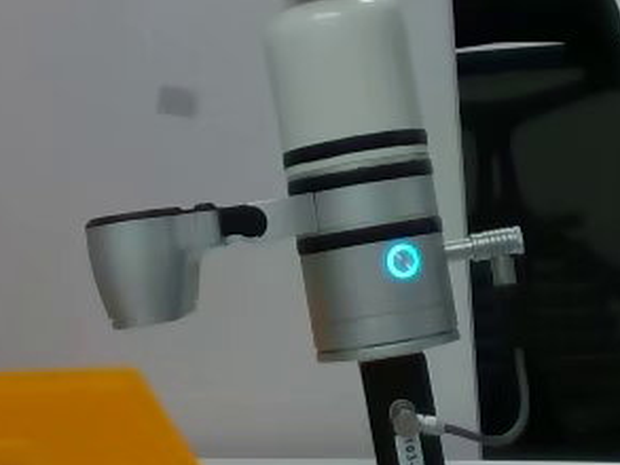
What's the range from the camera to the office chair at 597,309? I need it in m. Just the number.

1.93

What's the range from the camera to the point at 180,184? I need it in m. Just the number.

0.94

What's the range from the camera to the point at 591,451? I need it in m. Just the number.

1.90

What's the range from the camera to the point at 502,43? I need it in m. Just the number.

1.98

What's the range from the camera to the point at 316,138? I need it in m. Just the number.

0.53

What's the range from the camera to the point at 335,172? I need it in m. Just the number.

0.53

